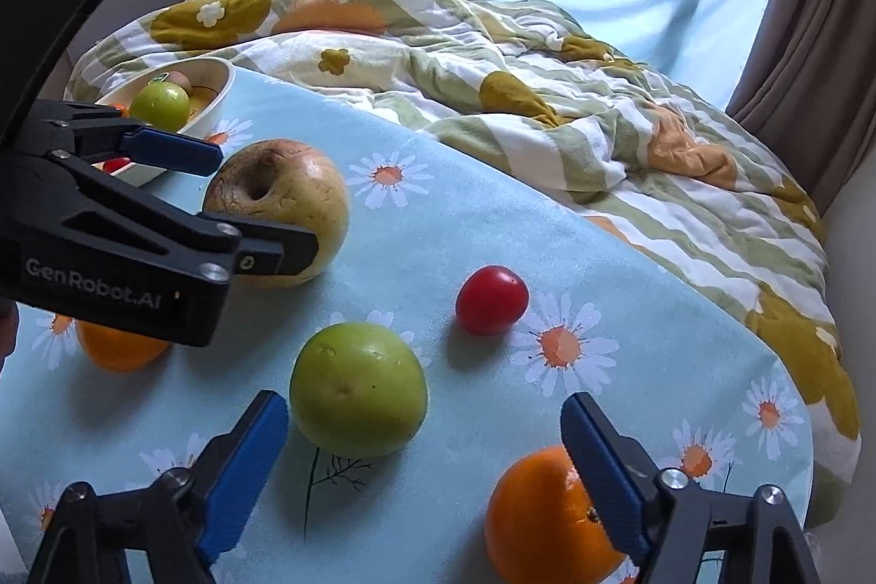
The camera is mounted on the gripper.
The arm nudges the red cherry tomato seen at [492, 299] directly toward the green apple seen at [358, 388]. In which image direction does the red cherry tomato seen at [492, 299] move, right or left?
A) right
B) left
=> B
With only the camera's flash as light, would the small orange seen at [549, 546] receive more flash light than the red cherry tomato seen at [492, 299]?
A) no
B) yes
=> B
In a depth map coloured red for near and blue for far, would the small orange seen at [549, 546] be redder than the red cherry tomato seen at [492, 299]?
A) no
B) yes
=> B
